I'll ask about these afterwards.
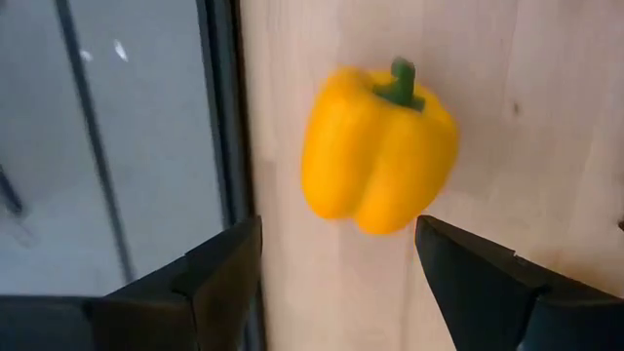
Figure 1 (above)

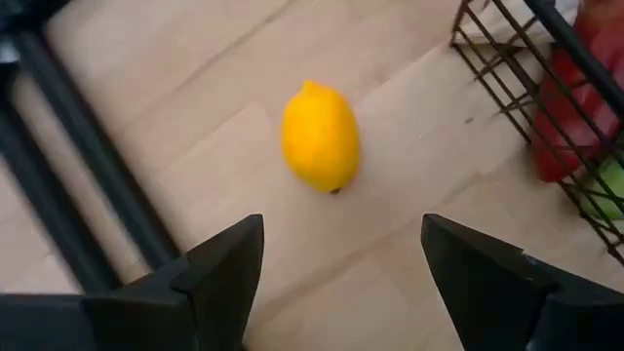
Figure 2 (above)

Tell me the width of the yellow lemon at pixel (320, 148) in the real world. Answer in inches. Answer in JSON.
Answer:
{"estimate_in": 1.9}
